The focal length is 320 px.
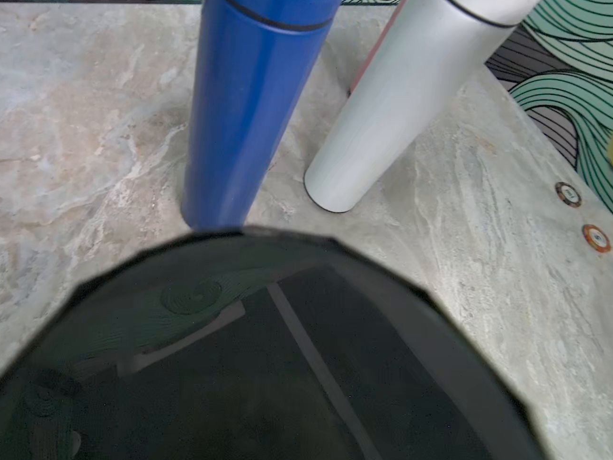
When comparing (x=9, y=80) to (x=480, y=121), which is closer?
(x=9, y=80)

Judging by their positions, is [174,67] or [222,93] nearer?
[222,93]

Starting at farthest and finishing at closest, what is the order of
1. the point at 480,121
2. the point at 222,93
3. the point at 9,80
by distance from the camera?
the point at 480,121
the point at 9,80
the point at 222,93

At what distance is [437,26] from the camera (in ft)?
0.689

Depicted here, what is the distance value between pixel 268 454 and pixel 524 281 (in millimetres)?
440

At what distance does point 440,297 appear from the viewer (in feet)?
1.201

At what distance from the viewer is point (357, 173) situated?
1.020ft

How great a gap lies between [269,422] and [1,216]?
10.27 inches

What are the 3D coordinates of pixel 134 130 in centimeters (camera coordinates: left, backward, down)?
(17.9, -30.6, -9.8)

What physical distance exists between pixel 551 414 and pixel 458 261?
155mm

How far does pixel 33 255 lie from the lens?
8.65 inches

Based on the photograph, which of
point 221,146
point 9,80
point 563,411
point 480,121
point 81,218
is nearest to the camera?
point 221,146

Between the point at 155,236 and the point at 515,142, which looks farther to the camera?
the point at 515,142

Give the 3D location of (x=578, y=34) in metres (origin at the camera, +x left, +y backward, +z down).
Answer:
(-0.426, -0.605, -0.294)

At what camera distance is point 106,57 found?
33.3 cm

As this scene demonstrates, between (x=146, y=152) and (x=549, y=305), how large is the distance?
480 millimetres

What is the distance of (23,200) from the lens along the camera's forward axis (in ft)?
0.766

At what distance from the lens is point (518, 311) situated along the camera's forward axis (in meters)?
0.401

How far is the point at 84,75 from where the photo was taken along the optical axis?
310mm

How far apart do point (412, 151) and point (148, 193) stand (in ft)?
1.126

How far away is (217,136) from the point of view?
188mm

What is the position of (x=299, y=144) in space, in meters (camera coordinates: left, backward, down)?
(0.011, -0.387, -0.095)

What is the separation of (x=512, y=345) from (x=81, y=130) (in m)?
0.487
